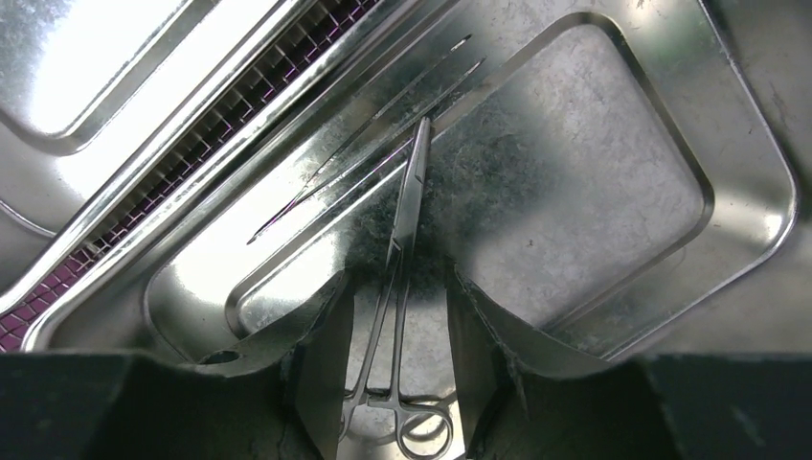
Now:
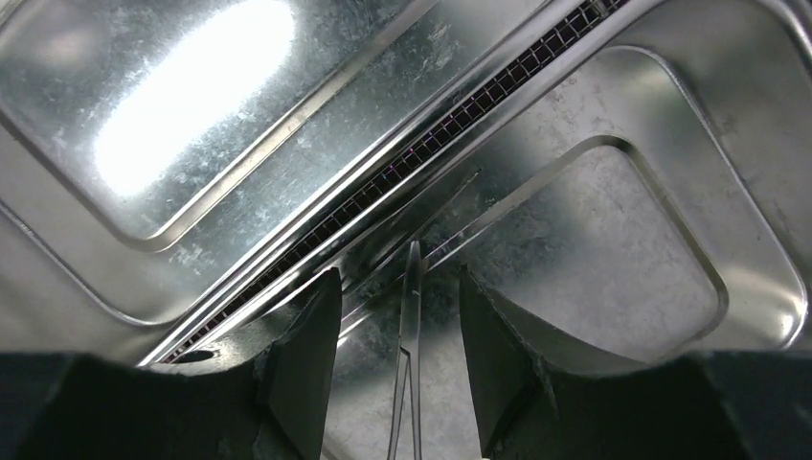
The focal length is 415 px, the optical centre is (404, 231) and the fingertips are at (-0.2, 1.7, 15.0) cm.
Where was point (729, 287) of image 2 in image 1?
[715, 188]
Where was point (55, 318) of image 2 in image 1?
out of view
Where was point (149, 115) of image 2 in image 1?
out of view
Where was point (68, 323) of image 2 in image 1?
out of view
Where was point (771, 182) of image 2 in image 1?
[770, 59]
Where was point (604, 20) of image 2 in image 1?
out of view
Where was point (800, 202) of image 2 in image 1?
[799, 80]
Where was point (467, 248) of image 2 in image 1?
[430, 149]
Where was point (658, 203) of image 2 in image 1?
[642, 92]
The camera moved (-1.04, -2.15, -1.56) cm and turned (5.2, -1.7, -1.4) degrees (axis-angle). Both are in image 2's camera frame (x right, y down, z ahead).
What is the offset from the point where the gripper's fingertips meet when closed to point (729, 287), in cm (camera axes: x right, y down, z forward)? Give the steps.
In image 1: (715, 188)
Lens distortion: small
With the camera's turn undone = (715, 188) rotated by (-5.2, 1.7, 1.4) degrees = (734, 233)
Disparity in y = 233 - 287 = -54 px
Pixels from centre = 233 - 231 = 2 px
Depth = (focal length * move down - pixels from centre * move ahead) / disparity = (415 * (-2.15) - 2 * (-1.56)) / (-54) = (-892.25 - (-3.12)) / (-54) = -889.13 / (-54) = 16.5 cm
Right of the camera ~ 13.1 cm
Down from the camera ~ 2.3 cm
Offset = (right, down, depth) - fingertips = (13.1, 2.3, 16.5) - (-0.2, 1.7, 15.0) = (13.3, 0.6, 1.5) cm
Between the fingers? no
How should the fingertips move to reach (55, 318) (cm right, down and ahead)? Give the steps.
In image 1: out of view, so can't triangulate
Estimated depth ~ 14.8 cm
Right of the camera ~ -12.6 cm
Down from the camera ~ 3.1 cm
Offset = (right, down, depth) - fingertips = (-12.6, 3.1, 14.8) - (-0.2, 1.7, 15.0) = (-12.4, 1.4, -0.2) cm
Between the fingers? no
